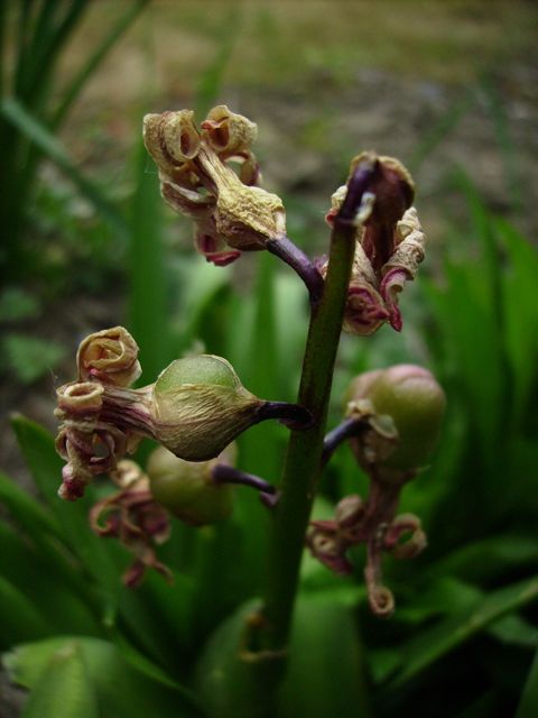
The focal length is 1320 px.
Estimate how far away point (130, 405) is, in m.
0.169
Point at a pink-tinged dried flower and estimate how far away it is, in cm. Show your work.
Location: (151, 411)
Edge pixels: (62, 422), (302, 408)
Apparent span = √((302 - 62)² + (422 - 408)²) = 240 px
Physical span ≈ 3.0 cm
Depth = focal length × physical span / apparent span = 1320 × 3.0 / 240 = 16.5 cm
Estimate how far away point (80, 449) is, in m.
0.167
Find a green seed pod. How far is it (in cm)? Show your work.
Location: (405, 414)
Edge pixels: (399, 480), (405, 365)
Apparent span = √((405 - 399)² + (480 - 365)²) = 115 px
Physical span ≈ 1.7 cm
Depth = focal length × physical span / apparent span = 1320 × 1.7 / 115 = 19.5 cm
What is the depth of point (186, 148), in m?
0.174
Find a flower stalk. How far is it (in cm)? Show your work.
Location: (313, 436)
Edge pixels: (269, 652), (360, 164)
Apparent span = √((360 - 269)² + (652 - 164)²) = 496 px
Physical span ≈ 6.8 cm
Depth = focal length × physical span / apparent span = 1320 × 6.8 / 496 = 18.1 cm
